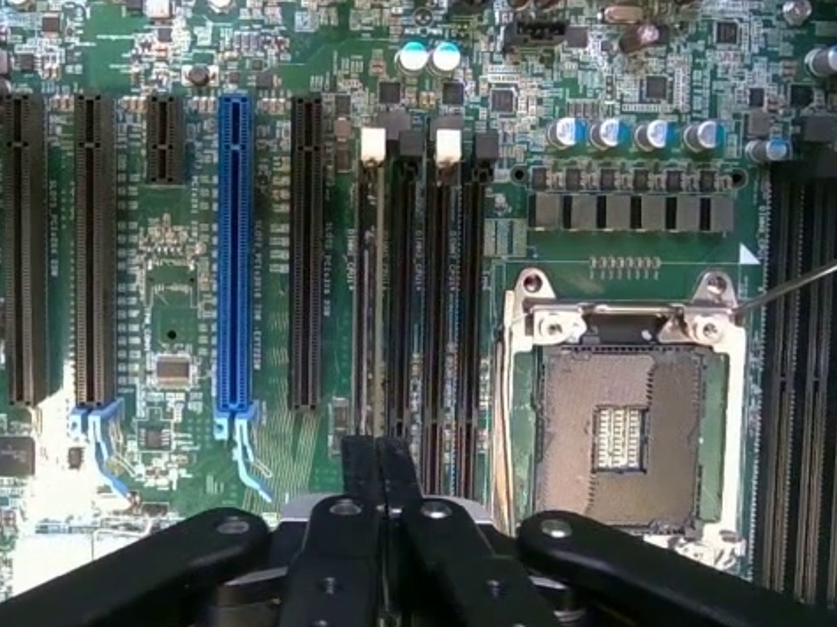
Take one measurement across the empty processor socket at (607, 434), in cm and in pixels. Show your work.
Actual size ~ 4.9 cm
Opposite edges: (539, 430), (698, 440)
Size in pixels = sqrt((698 - 539)**2 + (440 - 430)**2) = 159 px
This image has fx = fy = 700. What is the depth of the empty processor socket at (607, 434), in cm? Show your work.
Depth = focal length * actual size / size in pixels = 700 * 4.9 / 159 = 21.6 cm
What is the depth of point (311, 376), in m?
0.20
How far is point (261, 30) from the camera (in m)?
0.20
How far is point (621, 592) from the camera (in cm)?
8.9
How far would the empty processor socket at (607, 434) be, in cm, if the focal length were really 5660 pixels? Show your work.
Depth = focal length * actual size / size in pixels = 5660 * 4.9 / 159 = 174.4 cm
